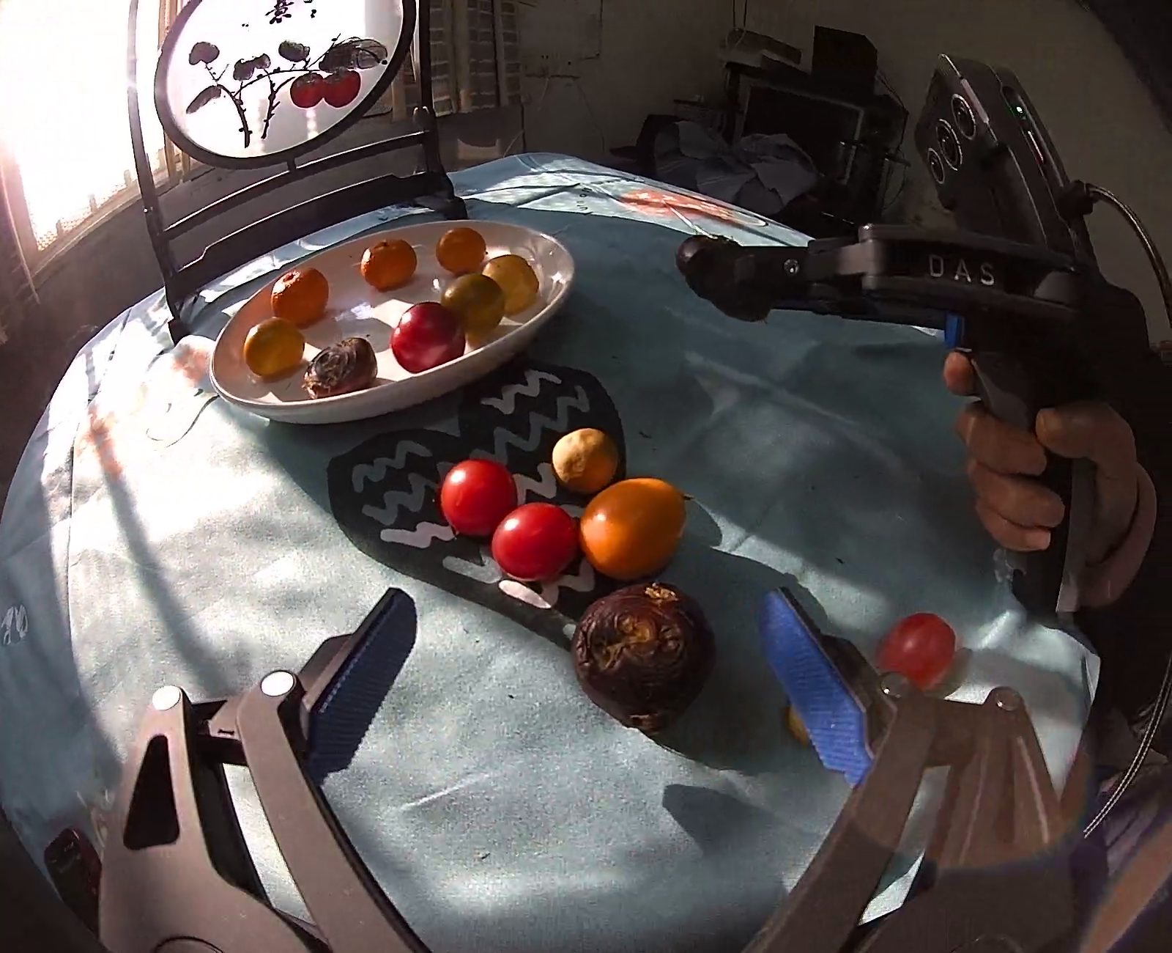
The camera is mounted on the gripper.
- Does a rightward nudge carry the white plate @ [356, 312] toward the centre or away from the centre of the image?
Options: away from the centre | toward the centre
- toward the centre
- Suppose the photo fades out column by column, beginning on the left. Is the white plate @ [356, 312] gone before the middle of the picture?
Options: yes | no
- yes
